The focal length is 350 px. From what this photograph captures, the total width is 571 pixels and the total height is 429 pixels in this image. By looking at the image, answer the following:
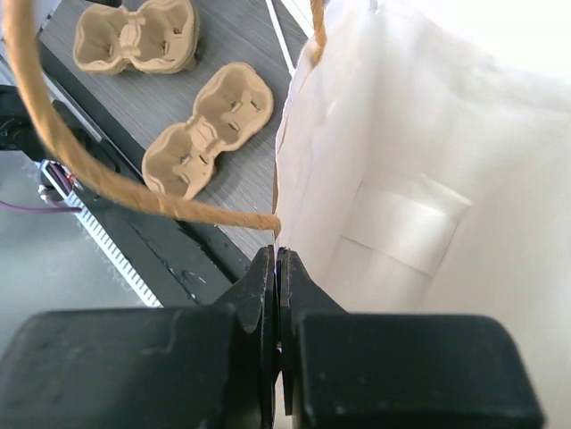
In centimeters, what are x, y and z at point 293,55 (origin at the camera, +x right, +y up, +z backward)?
(0.9, 21.7, -47.8)

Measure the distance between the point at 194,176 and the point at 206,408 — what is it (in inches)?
19.80

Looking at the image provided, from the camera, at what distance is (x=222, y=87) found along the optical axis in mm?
470

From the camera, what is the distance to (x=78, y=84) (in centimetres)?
61.0

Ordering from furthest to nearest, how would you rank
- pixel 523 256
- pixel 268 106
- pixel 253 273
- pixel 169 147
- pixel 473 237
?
1. pixel 169 147
2. pixel 268 106
3. pixel 473 237
4. pixel 523 256
5. pixel 253 273

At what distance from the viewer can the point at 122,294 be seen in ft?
1.775

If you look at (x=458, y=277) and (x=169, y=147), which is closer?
(x=458, y=277)

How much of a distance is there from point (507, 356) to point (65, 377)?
41mm

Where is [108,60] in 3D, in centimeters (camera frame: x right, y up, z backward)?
(-29.0, 25.0, -56.3)

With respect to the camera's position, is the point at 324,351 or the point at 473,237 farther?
the point at 473,237

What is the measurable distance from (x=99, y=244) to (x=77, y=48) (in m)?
0.307

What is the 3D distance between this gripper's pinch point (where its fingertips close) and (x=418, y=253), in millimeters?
256

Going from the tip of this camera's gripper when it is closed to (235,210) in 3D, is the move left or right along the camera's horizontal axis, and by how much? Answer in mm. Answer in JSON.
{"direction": "left", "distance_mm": 71}

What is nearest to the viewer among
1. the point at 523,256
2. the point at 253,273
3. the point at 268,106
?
the point at 253,273

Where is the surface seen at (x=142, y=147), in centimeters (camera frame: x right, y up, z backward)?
(-22.9, 10.6, -55.2)

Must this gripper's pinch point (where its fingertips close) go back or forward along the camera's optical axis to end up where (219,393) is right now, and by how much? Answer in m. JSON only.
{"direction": "back", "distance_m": 0.112}

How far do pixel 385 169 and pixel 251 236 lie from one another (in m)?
0.210

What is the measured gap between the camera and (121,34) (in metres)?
0.509

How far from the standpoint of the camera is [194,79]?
1.735 feet

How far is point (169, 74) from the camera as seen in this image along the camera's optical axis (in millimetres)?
544

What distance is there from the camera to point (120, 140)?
581mm

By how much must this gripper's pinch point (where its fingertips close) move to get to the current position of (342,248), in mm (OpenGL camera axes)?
(62, -19, -225)

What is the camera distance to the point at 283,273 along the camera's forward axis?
4.37 inches

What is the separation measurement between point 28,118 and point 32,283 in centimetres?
30.7

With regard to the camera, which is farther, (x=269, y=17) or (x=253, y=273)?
(x=269, y=17)

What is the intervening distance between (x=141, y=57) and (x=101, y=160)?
7.05 inches

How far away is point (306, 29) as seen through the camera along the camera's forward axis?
1.524 feet
